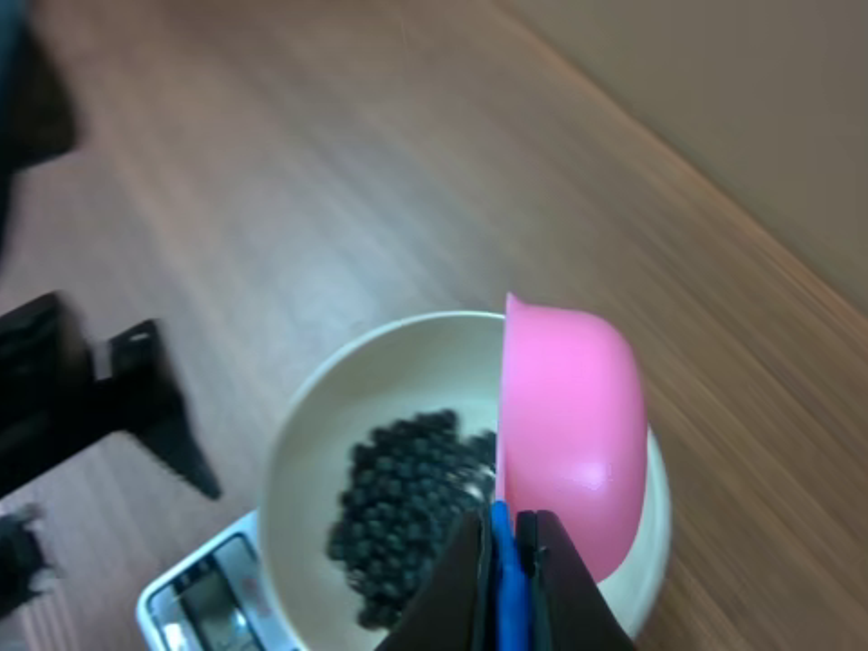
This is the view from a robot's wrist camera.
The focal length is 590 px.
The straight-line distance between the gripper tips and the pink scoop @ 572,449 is 2.8 cm.
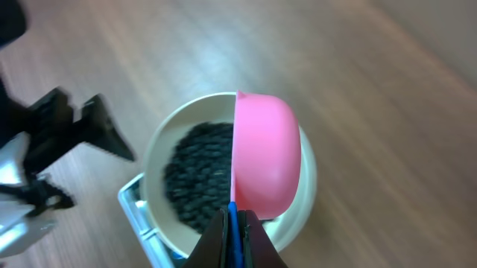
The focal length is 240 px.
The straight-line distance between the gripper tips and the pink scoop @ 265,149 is 4.1 cm.
